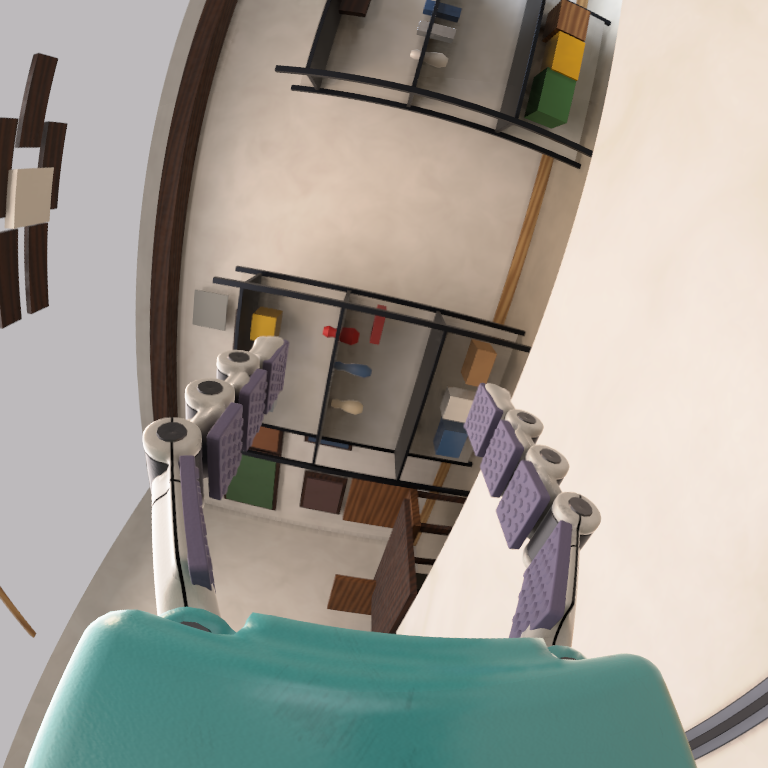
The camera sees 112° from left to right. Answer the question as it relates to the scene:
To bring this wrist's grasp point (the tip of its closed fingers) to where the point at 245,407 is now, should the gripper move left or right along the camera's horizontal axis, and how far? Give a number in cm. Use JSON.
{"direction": "left", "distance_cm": 4.0}

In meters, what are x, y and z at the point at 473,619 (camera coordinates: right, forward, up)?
(0.244, 0.921, -0.643)

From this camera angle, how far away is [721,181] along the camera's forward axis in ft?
1.227

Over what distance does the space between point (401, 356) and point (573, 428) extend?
209.6cm

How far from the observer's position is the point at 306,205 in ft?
9.024

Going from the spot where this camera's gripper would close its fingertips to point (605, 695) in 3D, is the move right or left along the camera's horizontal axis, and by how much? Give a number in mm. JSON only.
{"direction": "right", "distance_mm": 30}

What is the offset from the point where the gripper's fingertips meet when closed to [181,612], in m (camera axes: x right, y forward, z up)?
(-0.029, -0.103, -0.028)

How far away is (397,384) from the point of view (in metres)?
2.883

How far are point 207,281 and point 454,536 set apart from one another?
2.811 meters

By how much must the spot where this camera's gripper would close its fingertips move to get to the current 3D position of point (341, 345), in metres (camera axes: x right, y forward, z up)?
(-0.298, 2.597, 0.278)

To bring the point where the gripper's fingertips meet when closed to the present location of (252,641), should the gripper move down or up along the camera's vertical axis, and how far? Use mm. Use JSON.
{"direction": "down", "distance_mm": 24}

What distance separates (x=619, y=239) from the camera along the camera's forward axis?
649 millimetres

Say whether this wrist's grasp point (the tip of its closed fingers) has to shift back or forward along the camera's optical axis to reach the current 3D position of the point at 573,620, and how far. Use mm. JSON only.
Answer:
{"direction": "back", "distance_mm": 81}

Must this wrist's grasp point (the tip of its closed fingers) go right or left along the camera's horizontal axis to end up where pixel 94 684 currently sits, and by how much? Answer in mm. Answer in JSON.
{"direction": "left", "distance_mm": 28}

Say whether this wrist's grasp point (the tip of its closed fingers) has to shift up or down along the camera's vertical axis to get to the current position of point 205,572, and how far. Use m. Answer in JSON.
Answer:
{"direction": "down", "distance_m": 0.026}

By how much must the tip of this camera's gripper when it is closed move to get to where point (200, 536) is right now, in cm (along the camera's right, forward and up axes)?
(-3.2, -8.7, -2.1)

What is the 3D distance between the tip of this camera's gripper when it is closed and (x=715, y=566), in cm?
48.3

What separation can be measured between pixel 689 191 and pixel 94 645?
75.6cm

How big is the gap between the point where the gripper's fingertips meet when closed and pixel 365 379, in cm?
271.8

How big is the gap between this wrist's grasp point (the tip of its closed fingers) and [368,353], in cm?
263.7
